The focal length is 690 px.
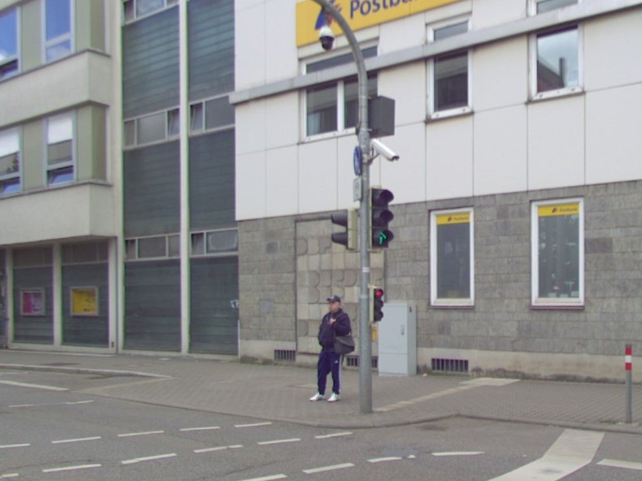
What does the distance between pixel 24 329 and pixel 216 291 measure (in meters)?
10.6

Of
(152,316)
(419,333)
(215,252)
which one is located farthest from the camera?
(152,316)

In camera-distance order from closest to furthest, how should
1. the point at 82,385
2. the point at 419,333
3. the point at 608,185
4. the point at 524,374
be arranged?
the point at 608,185
the point at 524,374
the point at 419,333
the point at 82,385

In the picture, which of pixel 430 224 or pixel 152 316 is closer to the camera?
pixel 430 224

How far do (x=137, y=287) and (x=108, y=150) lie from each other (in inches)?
171

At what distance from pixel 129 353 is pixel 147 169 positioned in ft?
18.2

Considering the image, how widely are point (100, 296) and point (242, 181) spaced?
27.7 feet

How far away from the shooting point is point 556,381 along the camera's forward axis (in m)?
11.7

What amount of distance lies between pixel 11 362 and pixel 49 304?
3.63 meters

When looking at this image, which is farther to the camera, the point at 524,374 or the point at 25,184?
the point at 25,184

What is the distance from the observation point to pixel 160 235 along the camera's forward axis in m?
21.8

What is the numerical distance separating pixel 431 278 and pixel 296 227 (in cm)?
395

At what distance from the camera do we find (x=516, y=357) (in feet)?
40.4

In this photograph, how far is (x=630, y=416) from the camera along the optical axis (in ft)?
27.4

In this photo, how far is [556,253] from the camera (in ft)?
39.7

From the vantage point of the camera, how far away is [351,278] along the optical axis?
15.2 meters

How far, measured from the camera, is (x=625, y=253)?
11019 mm

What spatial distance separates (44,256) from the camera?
2625 centimetres

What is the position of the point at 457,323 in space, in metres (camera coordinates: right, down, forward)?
(2.70, 1.58, 13.24)

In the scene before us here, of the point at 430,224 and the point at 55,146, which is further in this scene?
the point at 55,146

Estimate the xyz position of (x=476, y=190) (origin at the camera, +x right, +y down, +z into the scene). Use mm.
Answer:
(3010, -963, 13128)

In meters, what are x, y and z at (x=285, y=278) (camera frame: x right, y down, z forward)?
(-0.79, 0.90, 16.62)

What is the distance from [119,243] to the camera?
23013mm
